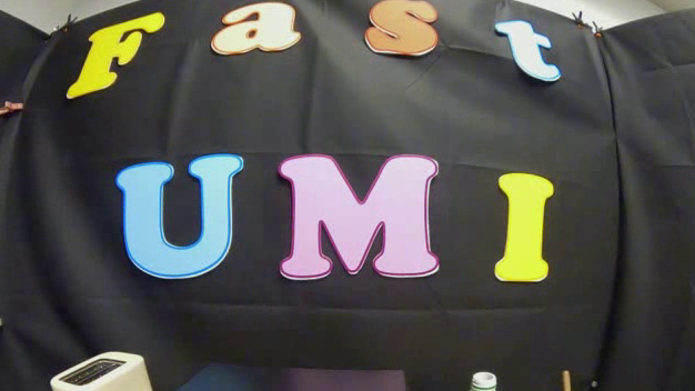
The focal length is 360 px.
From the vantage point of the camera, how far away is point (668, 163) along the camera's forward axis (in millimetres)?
759

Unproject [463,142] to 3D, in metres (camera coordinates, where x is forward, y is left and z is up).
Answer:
(0.884, -0.284, 0.163)

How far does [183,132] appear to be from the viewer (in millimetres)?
849

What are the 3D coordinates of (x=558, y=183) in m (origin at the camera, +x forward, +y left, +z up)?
(0.884, -0.569, 0.068)

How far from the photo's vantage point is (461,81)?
3.034 ft

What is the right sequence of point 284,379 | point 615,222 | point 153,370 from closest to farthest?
point 284,379 → point 153,370 → point 615,222

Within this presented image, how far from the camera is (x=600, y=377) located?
79.3 cm

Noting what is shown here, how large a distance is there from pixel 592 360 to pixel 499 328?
1.282 ft

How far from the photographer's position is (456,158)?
874 mm

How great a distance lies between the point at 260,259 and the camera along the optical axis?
2.622 ft

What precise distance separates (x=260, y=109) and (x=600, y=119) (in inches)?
39.35

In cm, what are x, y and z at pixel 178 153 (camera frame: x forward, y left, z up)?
(83.9, 41.6, 14.0)

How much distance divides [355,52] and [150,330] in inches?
37.76

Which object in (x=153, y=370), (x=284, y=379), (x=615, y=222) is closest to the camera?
(x=284, y=379)

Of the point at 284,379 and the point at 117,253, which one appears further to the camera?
the point at 117,253

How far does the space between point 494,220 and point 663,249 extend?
53.6cm

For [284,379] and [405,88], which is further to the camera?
[405,88]

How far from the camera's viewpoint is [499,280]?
822 millimetres

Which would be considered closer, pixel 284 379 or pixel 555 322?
pixel 284 379

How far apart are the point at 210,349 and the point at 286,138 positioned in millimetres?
602

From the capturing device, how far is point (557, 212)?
0.868m

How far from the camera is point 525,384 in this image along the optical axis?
76.9 centimetres

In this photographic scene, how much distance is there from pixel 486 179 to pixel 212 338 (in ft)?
2.634
